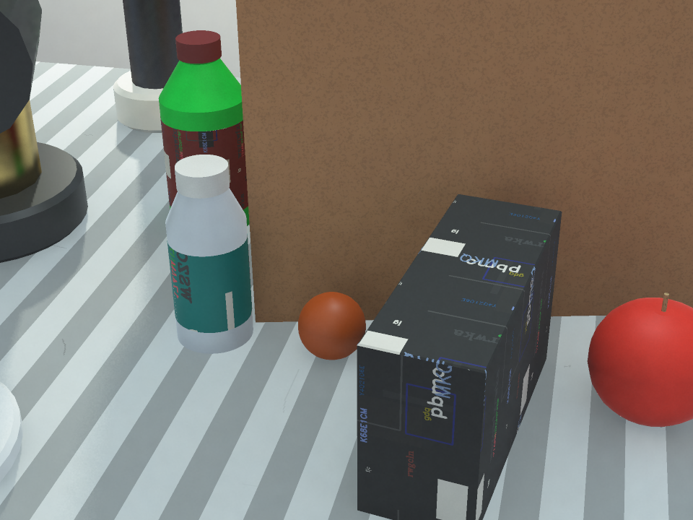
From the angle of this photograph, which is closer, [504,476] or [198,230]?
[504,476]

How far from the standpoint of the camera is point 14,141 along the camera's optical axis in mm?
731

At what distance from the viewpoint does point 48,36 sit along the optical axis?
2681 mm

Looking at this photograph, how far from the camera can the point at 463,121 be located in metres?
0.602

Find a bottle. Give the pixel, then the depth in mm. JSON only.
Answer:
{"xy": [208, 258], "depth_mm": 605}

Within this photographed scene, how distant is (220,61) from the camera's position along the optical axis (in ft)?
2.379

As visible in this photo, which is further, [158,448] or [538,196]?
[538,196]

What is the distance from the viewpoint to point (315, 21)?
57.0 cm

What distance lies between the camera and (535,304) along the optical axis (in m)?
0.549

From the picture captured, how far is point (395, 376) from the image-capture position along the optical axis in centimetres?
47.2

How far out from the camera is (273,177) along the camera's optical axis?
0.616 metres

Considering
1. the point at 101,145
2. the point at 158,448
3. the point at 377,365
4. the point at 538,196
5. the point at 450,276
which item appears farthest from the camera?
the point at 101,145

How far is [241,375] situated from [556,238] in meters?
0.195

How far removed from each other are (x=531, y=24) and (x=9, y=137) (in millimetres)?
364

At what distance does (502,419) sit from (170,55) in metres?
0.515

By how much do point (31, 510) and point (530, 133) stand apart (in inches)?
13.14

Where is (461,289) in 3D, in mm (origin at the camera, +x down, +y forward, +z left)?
(14, 510, -55)

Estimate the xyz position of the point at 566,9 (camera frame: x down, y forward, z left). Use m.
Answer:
(-0.133, 0.570, -0.117)
